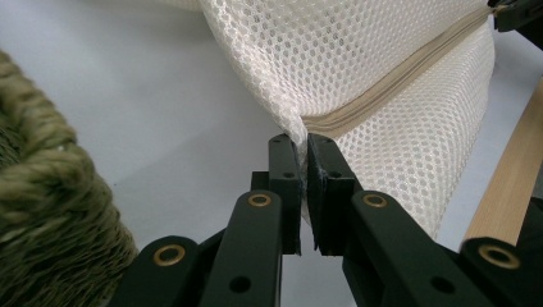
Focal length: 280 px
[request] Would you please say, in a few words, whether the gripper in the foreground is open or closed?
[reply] Closed, pinching the fabric
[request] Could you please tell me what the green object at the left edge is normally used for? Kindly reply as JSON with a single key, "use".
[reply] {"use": "holding or storing things"}
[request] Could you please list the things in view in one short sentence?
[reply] I can see a white mesh bag with a beige zipper, a green woven basket, black gripper fingers, a pale surface and a wooden edge.
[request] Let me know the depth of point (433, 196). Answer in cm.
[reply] 15.1 cm
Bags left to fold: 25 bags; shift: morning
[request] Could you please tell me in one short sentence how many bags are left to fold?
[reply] There are 25 bags left to fold.
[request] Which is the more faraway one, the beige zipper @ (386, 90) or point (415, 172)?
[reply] the beige zipper @ (386, 90)
